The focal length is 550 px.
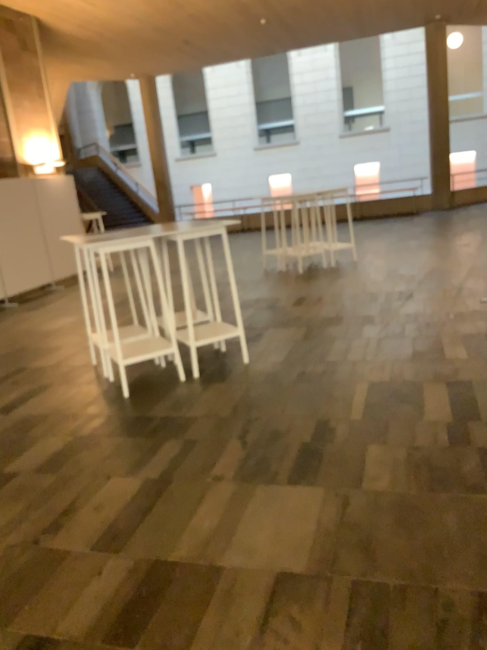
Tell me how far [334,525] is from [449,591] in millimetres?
536

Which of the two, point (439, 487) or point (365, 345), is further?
point (365, 345)

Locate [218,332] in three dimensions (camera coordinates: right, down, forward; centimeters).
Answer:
(-20, 12, 458)

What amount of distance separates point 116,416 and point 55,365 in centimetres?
147

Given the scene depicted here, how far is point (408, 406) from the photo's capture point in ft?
11.0

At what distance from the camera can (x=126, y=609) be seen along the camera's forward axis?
2014 millimetres

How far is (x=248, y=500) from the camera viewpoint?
8.54 ft

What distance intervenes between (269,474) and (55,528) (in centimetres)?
105

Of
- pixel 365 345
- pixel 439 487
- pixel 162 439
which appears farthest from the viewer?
pixel 365 345

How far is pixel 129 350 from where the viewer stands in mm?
4453

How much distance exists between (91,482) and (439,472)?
5.85 feet

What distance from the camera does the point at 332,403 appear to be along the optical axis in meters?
3.54

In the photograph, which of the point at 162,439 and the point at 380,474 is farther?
the point at 162,439

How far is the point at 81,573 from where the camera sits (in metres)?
2.23

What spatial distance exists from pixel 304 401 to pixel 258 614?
1820mm

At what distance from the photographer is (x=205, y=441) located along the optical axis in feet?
10.7

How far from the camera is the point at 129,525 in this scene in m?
2.51

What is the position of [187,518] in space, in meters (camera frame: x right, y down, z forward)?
(-0.25, 0.92, 2.52)

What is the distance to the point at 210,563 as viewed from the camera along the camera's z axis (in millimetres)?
2197

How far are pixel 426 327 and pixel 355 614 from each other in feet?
10.7

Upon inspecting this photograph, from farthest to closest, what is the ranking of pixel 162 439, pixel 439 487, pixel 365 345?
pixel 365 345
pixel 162 439
pixel 439 487

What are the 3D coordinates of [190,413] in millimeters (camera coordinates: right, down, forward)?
(-350, 644, 3676)
